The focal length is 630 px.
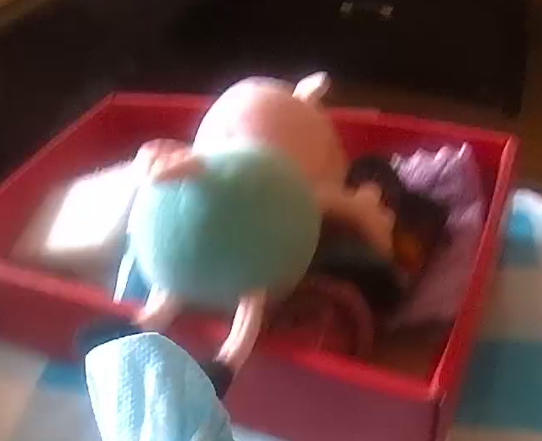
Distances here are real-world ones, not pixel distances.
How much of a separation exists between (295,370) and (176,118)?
246mm

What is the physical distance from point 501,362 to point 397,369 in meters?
0.06

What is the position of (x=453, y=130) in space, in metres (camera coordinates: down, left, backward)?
(-0.054, -0.105, -0.349)

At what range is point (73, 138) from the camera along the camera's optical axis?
41.9cm

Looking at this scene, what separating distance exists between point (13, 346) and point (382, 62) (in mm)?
891

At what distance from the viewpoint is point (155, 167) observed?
0.749 ft

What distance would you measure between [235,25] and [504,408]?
1025 mm

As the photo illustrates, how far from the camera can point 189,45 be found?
1197 mm

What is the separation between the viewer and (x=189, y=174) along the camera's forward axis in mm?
235

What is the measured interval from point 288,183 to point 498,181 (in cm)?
12.1

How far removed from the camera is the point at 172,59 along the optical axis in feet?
3.56

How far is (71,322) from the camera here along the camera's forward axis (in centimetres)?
29.3

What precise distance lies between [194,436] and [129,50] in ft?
3.03

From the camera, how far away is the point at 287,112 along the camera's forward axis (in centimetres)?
29.9

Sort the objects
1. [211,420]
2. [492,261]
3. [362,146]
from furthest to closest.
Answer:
[362,146], [492,261], [211,420]

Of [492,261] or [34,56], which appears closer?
[492,261]

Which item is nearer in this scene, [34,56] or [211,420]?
[211,420]

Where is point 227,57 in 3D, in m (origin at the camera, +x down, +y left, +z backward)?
(-0.329, 0.079, -1.232)

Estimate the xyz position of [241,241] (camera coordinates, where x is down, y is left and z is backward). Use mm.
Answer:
(8, 11, -241)

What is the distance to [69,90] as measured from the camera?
86.9 centimetres

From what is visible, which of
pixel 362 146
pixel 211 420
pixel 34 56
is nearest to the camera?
pixel 211 420

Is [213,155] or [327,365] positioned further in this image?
[213,155]

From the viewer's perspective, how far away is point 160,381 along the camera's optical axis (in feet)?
0.42
